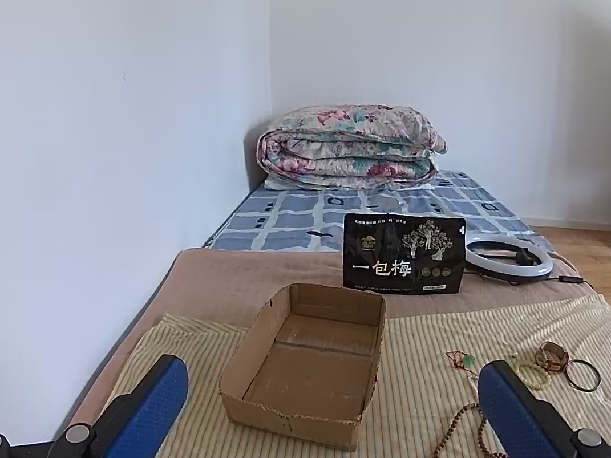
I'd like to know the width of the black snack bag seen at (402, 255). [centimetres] approximately 15.1cm
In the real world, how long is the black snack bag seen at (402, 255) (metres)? approximately 0.238m
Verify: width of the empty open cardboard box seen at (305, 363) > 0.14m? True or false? true
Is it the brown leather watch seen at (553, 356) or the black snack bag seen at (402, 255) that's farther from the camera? the black snack bag
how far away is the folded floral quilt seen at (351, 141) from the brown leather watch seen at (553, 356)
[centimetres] approximately 106.3cm
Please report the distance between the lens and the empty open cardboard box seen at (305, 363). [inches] approximately 19.4in
